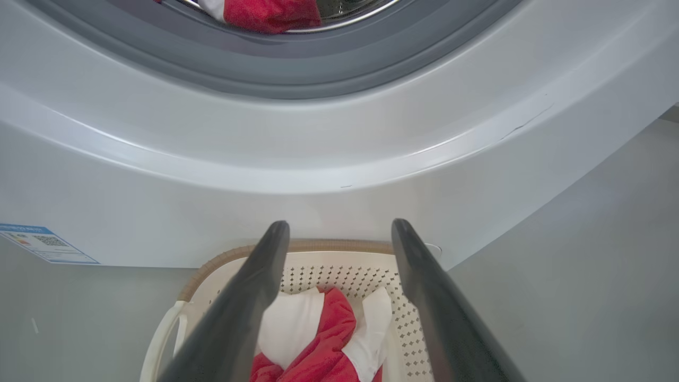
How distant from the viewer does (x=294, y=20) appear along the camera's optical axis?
0.166m

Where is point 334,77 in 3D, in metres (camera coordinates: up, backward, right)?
(0.061, -0.150, -0.002)

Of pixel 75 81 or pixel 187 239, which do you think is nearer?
pixel 75 81

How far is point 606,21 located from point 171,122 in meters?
0.248

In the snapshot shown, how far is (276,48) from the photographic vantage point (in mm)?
168

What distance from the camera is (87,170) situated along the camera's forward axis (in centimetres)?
17.4

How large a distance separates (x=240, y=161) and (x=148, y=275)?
29.4 centimetres

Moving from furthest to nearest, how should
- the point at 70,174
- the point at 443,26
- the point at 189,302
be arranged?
1. the point at 189,302
2. the point at 70,174
3. the point at 443,26

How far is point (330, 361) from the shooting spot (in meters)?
0.257

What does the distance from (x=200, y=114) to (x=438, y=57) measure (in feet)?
0.472

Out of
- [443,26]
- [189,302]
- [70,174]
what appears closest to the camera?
[443,26]

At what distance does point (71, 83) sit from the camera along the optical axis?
0.445 feet

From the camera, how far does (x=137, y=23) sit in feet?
0.494

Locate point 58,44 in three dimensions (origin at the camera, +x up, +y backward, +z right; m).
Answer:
(0.069, -0.120, -0.139)

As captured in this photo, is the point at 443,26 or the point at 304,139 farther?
the point at 304,139

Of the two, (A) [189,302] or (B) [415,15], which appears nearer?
(B) [415,15]

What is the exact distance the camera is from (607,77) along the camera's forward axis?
136mm

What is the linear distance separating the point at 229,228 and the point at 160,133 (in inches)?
4.48

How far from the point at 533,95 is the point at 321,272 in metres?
0.266

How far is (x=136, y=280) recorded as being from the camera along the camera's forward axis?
1.160 ft

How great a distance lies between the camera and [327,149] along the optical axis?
193 mm

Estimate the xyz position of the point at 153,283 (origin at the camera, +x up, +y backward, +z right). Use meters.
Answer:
(-0.138, -0.356, -0.259)

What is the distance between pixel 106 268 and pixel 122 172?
283 mm
